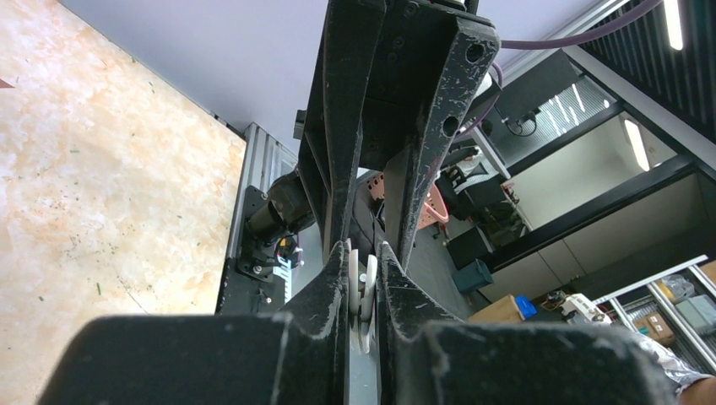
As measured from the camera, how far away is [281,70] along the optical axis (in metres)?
0.779

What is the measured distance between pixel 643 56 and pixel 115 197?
15.347ft

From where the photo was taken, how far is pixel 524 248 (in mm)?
4059

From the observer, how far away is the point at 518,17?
0.748 metres

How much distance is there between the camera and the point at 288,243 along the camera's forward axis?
2.295 ft

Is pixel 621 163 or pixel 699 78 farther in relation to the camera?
pixel 621 163

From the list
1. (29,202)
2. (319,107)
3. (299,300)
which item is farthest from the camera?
(29,202)

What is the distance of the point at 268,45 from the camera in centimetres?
73.8

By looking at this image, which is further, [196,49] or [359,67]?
[196,49]

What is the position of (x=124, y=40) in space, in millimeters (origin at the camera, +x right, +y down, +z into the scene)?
(-437, -295, 658)

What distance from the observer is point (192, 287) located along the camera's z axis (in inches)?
19.35

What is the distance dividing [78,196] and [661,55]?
4514mm

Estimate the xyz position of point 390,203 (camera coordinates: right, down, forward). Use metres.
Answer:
(0.014, 0.001, 0.195)

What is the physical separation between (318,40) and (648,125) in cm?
425.5

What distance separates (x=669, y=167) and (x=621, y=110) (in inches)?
31.38

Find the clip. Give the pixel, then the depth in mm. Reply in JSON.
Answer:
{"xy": [361, 291], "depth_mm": 112}

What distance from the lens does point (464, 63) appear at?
161mm

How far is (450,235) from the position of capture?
462.9 centimetres
